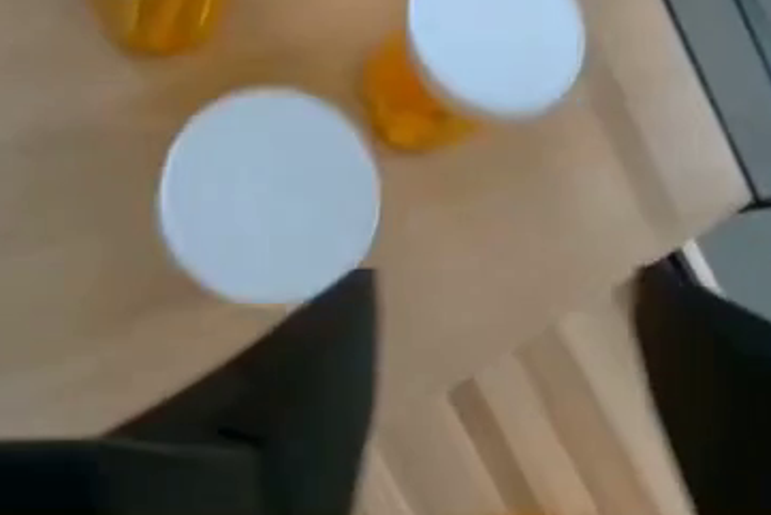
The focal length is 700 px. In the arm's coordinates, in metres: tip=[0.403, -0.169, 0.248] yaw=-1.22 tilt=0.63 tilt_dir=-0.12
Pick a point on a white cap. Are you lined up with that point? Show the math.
White cap: at (272, 174)
Going straight down, the gripper lands at: (373, 302)
Error right in the picture ≈ -0.037 m
Error up in the picture ≈ 0.025 m
Picture right, in the arm's axes = (cos(yaw), sin(yaw)) = (cos(-1.22), sin(-1.22)) = (0.344, -0.939)
Picture up, in the arm's axes = (-sin(yaw), cos(yaw)) = (0.939, 0.344)
Move = error right * picture right + error up * picture up = -0.037 * (0.344, -0.939) + 0.025 * (0.939, 0.344) = (0.011, 0.043) m
New position = tip + move = (0.403, -0.169) + (0.011, 0.043) = (0.414, -0.126) m
Distance to move = sqrt(0.011^2 + 0.043^2) = 0.044 m
Lined up (within 0.02 m)? 0.044 >= 0.02, so no
